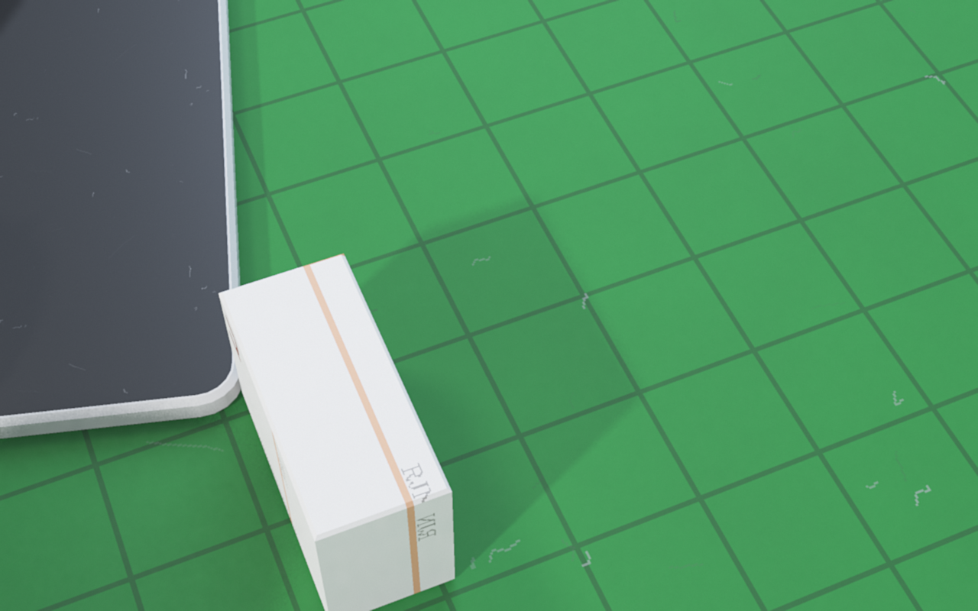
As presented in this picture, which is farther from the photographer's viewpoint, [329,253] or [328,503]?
[329,253]

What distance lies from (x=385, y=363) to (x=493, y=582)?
0.057m

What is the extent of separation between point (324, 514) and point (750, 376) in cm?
12.3

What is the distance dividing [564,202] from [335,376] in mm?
108

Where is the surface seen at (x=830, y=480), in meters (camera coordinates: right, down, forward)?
(0.081, 0.041, 0.360)

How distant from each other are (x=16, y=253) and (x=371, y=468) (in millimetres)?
131

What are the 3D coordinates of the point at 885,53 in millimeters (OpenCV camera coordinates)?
(115, -73, 443)

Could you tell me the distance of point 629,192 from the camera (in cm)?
41.2

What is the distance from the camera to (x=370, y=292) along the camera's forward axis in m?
0.391

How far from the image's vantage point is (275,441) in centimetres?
32.0

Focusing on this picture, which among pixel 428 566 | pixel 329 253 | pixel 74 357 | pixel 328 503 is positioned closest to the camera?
pixel 328 503

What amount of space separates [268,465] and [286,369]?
4.3 centimetres

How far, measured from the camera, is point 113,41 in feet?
1.421

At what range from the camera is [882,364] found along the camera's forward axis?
379 millimetres

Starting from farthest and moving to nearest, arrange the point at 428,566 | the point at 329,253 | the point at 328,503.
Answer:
the point at 329,253 > the point at 428,566 > the point at 328,503

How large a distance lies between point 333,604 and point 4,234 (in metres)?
0.138

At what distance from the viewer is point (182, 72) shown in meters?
0.426

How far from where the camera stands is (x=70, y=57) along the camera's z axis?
429 mm

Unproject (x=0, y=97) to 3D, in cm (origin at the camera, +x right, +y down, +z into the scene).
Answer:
(-13.5, -5.7, 42.0)

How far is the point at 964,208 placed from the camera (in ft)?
1.341

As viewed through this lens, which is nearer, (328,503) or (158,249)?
(328,503)

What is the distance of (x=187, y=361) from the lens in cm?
36.9

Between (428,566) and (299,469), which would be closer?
(299,469)
